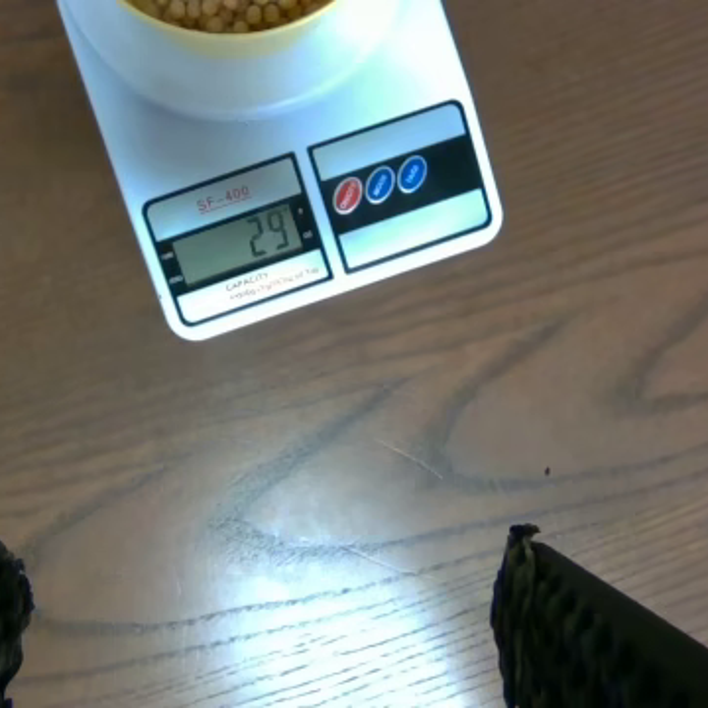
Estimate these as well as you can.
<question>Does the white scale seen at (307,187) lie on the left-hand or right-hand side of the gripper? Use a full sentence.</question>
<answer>To bring the tool in line with the white scale seen at (307,187), nudge it right.</answer>
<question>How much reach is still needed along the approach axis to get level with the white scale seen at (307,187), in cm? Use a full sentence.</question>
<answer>The remaining forward travel before the fingers are even with the white scale seen at (307,187) is 20.0 centimetres.</answer>
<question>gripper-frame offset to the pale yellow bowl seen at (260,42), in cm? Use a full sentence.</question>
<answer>The gripper should go 0.1 centimetres to the left, 7.3 centimetres up and 16.1 centimetres forward.</answer>
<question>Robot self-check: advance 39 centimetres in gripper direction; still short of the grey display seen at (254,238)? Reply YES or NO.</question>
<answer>NO.</answer>
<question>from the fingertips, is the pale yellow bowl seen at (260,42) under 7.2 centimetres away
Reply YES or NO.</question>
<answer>NO.</answer>
